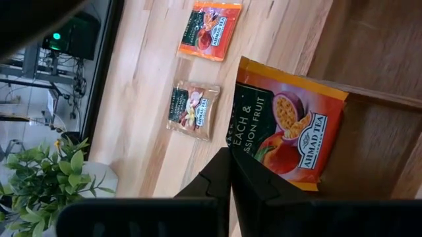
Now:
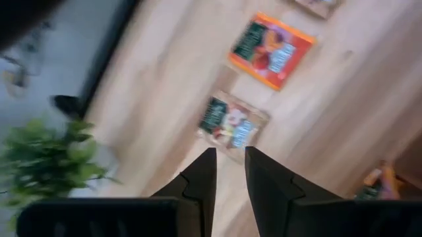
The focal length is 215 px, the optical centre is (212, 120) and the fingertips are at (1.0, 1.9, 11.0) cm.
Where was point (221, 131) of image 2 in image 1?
[186, 116]
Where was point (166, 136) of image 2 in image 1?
[148, 139]
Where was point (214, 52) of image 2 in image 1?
[170, 51]
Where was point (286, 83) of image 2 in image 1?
[228, 51]
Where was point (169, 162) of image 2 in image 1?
[154, 163]
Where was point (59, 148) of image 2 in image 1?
[55, 166]
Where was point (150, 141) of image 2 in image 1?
[138, 150]
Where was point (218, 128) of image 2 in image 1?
[183, 114]
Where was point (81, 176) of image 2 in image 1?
[73, 188]
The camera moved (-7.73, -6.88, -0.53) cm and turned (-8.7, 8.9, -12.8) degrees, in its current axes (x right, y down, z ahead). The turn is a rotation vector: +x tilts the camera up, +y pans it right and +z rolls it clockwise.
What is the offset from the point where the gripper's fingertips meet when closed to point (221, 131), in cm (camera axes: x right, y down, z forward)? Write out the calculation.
In image 1: (186, 116)
Lens distortion: small
With the camera's turn undone = (186, 116) rotated by (8.7, -8.9, 12.8) degrees = (156, 73)
Shift in x = 156 - 221 = -65 px
Pixels from centre = 156 - 212 = -56 px
Depth = (focal length * move right - pixels from centre * move ahead) / shift = (215 * (-7.73) - (-56) * (-0.53)) / (-65) = (-1661.95 - 29.68) / (-65) = -1691.63 / (-65) = 26.0 cm
Right of the camera = (x - centre x) * depth / focal length = (221 - 212) * 26.0 / 215 = 1.1 cm
Down from the camera = (y - centre y) * depth / focal length = (131 - 120) * 26.0 / 215 = 1.3 cm
From the fingertips = (right, down, depth) - fingertips = (1.1, 1.3, 26.0) - (1.0, 1.9, 11.0) = (0.1, -0.6, 15.0) cm
Between the fingers? no
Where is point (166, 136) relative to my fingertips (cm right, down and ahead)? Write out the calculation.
In image 1: (148, 139)
Lens distortion: small
With the camera's turn undone = (148, 139) rotated by (8.7, -8.9, 12.8) degrees = (110, 87)
Shift in x = 110 - 166 = -56 px
Pixels from centre = 110 - 212 = -102 px
Depth = (focal length * move right - pixels from centre * move ahead) / shift = (215 * (-7.73) - (-102) * (-0.53)) / (-56) = (-1661.95 - 54.06) / (-56) = -1716.01 / (-56) = 30.6 cm
Right of the camera = (x - centre x) * depth / focal length = (166 - 212) * 30.6 / 215 = -6.5 cm
Down from the camera = (y - centre y) * depth / focal length = (136 - 120) * 30.6 / 215 = 2.3 cm
From the fingertips = (right, down, depth) - fingertips = (-6.5, 2.3, 30.6) - (1.0, 1.9, 11.0) = (-7.5, 0.4, 19.6) cm
Between the fingers? no
